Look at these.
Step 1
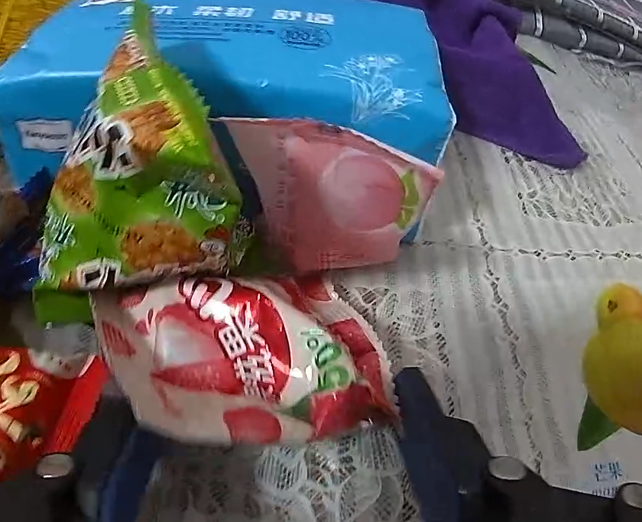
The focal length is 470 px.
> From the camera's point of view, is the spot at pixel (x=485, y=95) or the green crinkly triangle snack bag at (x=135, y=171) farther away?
spot at pixel (x=485, y=95)
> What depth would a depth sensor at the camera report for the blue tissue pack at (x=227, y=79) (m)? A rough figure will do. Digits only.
0.13
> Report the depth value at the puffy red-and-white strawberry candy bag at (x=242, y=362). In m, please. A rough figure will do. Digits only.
0.10
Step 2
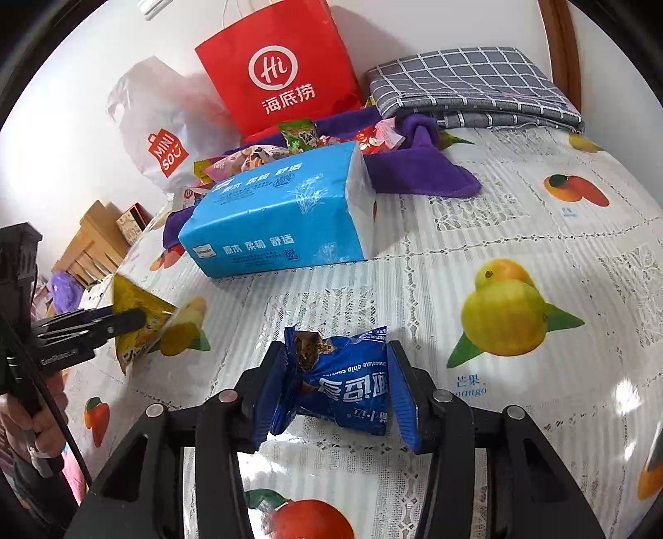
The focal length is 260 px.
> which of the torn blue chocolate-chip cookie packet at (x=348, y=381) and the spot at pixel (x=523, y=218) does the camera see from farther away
spot at pixel (x=523, y=218)
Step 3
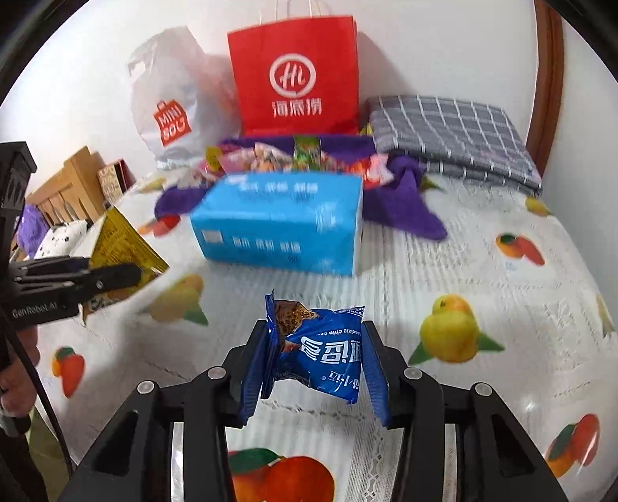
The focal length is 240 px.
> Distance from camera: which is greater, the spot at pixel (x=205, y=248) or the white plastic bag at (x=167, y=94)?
white plastic bag at (x=167, y=94)
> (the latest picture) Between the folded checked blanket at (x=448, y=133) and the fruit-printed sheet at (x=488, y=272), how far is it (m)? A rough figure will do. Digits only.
0.30
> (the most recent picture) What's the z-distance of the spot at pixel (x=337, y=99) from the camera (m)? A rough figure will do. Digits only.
0.37
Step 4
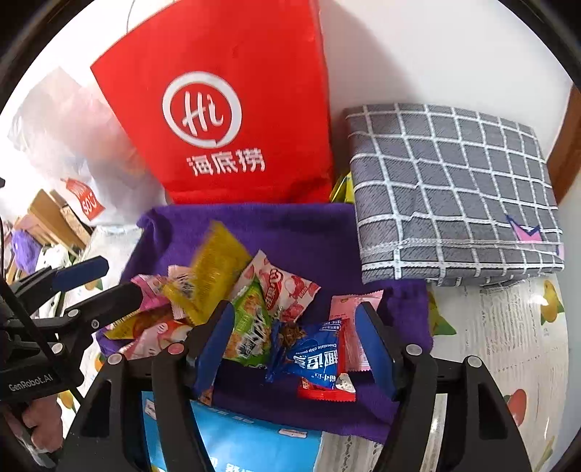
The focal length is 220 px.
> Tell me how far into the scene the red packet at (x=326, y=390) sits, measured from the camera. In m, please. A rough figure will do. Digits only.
0.15
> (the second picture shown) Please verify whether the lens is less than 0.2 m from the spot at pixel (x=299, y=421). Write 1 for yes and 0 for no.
1
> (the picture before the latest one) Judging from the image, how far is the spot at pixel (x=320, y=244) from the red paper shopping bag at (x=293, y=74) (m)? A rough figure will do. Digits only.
0.35
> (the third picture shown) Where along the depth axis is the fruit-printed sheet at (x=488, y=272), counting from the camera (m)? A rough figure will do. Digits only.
0.20
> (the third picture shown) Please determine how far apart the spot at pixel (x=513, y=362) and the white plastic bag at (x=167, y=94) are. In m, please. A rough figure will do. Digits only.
0.64
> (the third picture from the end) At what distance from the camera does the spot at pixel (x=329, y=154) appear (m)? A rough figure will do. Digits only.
0.17
